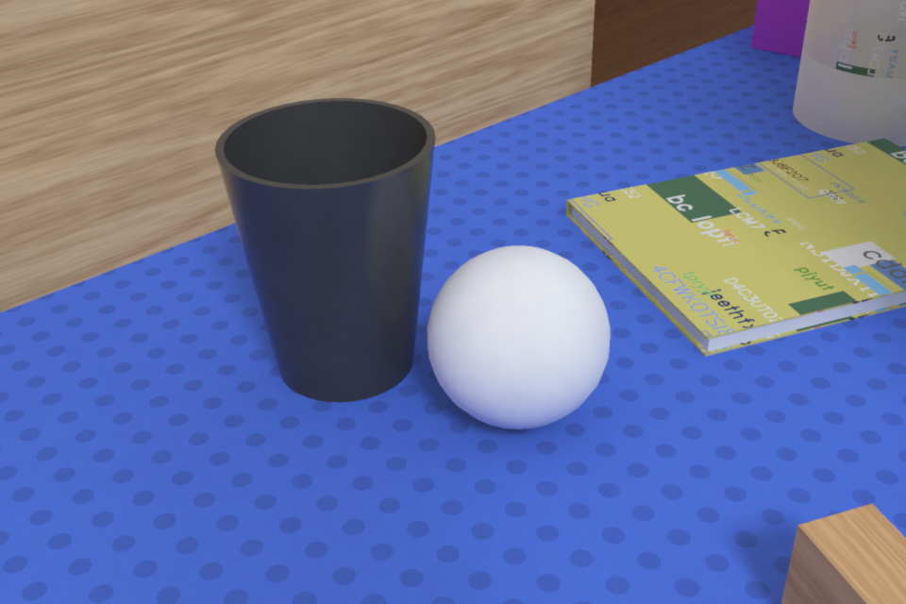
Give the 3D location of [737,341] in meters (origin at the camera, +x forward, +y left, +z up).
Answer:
(0.437, -0.117, -0.016)

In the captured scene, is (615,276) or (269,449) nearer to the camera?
(269,449)

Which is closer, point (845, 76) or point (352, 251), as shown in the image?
point (352, 251)

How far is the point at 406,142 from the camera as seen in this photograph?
406mm

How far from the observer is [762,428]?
39.4 centimetres

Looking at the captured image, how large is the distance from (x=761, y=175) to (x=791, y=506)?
0.782ft

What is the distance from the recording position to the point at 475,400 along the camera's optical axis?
369mm

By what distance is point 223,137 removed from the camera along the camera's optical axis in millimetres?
386

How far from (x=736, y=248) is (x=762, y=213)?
0.039 m

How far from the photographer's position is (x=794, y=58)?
71.9 cm

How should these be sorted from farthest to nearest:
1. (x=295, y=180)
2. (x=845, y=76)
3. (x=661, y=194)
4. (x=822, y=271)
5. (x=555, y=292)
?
(x=845, y=76) → (x=661, y=194) → (x=822, y=271) → (x=295, y=180) → (x=555, y=292)

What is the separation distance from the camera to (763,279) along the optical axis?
46.4cm

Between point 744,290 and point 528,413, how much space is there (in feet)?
0.462

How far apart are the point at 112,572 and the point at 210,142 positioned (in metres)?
0.535

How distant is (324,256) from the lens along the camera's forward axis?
0.367 metres

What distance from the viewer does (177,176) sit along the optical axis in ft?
2.684

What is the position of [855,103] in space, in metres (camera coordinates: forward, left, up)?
(0.592, -0.224, 0.111)
